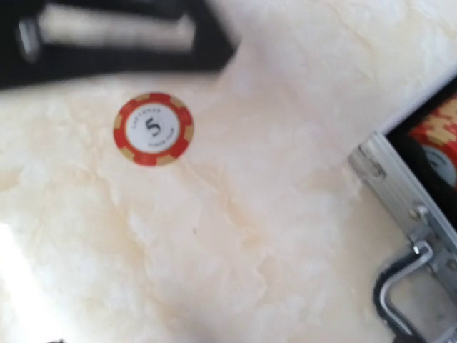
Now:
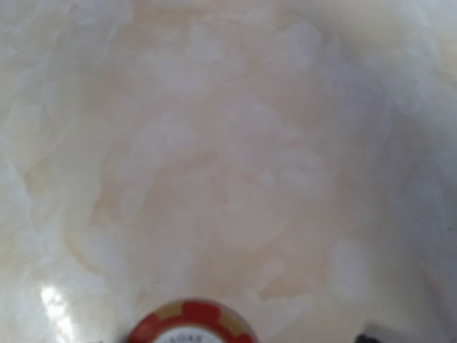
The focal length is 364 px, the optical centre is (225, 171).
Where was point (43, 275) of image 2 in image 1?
[66, 89]
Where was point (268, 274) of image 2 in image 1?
[196, 82]
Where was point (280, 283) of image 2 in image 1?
[203, 86]
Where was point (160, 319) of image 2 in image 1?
[136, 103]
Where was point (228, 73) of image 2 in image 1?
out of view
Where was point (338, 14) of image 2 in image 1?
out of view
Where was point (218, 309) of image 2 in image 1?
[168, 97]
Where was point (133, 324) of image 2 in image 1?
[120, 109]
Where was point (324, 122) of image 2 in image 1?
[228, 14]
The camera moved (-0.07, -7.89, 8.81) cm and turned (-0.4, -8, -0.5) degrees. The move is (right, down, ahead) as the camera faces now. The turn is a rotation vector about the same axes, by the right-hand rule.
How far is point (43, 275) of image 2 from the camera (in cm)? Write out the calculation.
Same point in image 1: (66, 89)
Lens distortion: too large to triangulate
Depth ~ 10.6 cm
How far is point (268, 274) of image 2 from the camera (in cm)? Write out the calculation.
Same point in image 1: (196, 82)
Lens distortion: small
With the camera's turn undone = (196, 82) rotated by (0.4, 8, 0.5) degrees = (248, 79)
Shift in y = 79 - 274 = -195 px
Pixels from centre = 79 - 171 = -92 px
Depth = (focal length * move down - pixels from centre * move ahead) / shift = (364 * (-7.89) - (-92) * 8.81) / (-195) = (-2871.96 - (-810.52)) / (-195) = -2061.44 / (-195) = 10.6 cm
